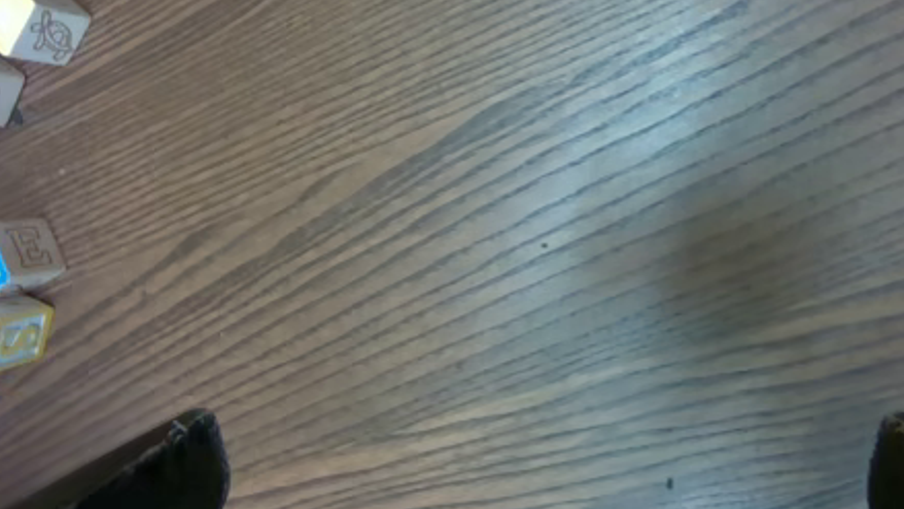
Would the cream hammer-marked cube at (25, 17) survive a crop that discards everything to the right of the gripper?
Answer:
yes
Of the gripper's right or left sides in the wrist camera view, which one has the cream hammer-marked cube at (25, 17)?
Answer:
left
